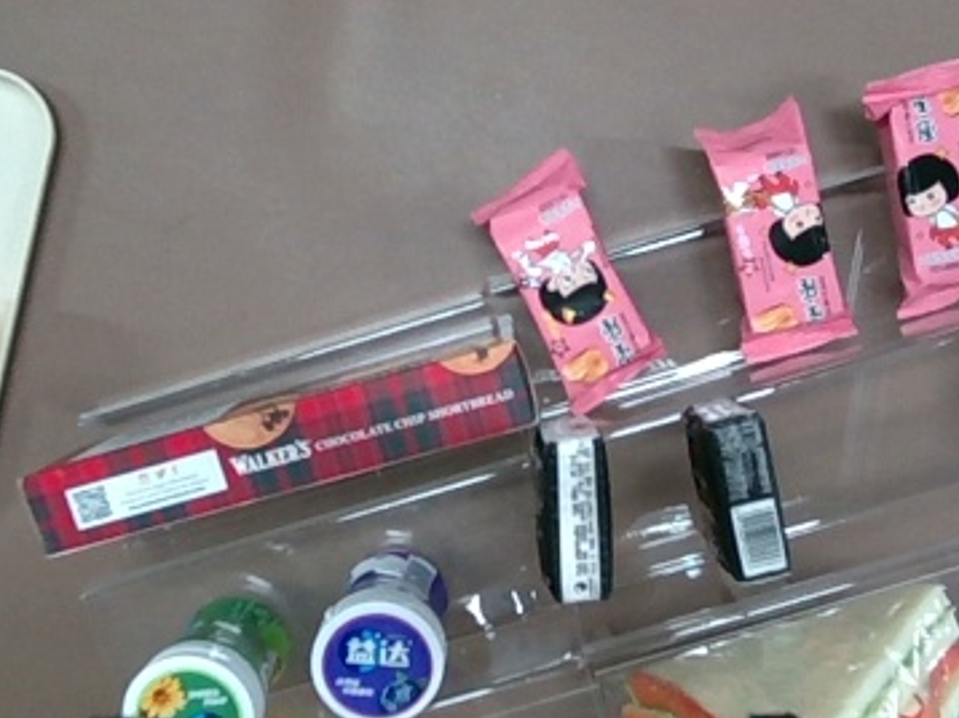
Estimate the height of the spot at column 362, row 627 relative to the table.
17.2 centimeters

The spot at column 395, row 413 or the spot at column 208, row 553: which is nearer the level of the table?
the spot at column 208, row 553

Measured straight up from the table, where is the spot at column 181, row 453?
11.2 centimeters

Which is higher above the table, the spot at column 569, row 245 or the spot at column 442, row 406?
the spot at column 442, row 406

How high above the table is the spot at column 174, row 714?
17.4 centimeters

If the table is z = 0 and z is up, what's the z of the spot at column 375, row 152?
0.0 centimeters

